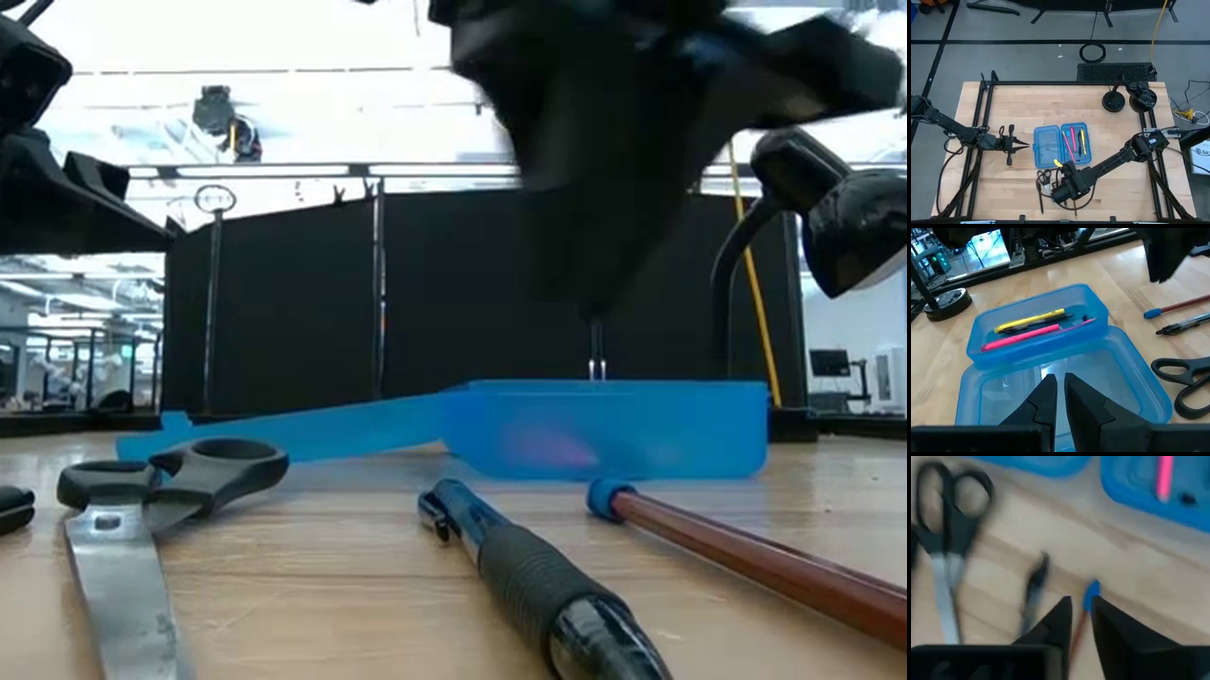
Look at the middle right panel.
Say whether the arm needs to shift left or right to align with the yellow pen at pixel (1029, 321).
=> left
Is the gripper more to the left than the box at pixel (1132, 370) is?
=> yep
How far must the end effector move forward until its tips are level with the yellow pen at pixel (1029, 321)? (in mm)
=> roughly 275 millimetres
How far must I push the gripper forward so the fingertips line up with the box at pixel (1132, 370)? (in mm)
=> roughly 115 millimetres
